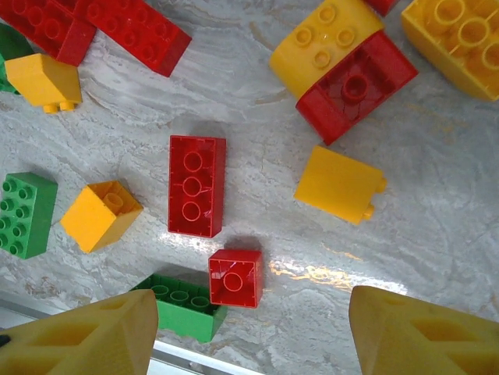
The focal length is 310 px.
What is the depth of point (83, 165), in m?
0.24
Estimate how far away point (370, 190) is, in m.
0.16
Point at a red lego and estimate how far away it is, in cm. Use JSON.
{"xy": [236, 269], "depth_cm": 20.0}
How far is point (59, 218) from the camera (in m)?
0.25
